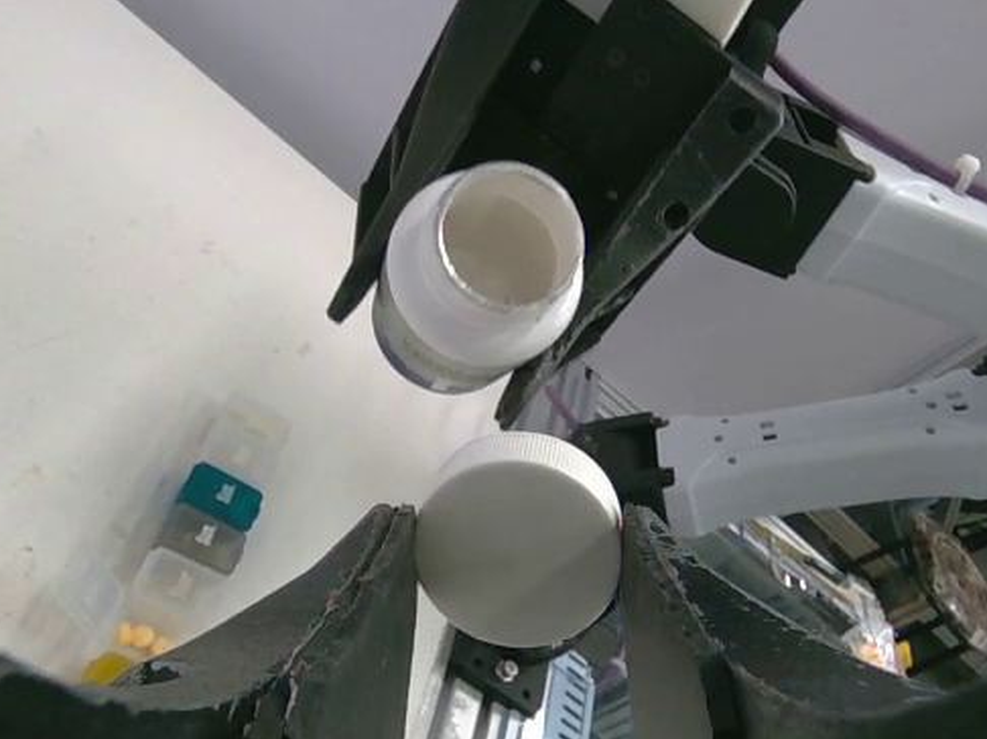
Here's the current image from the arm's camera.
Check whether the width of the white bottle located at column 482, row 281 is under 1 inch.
no
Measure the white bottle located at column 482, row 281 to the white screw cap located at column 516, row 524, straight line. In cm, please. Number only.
7.3
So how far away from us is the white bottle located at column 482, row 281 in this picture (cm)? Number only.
19.0
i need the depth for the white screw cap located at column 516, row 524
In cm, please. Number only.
14.0
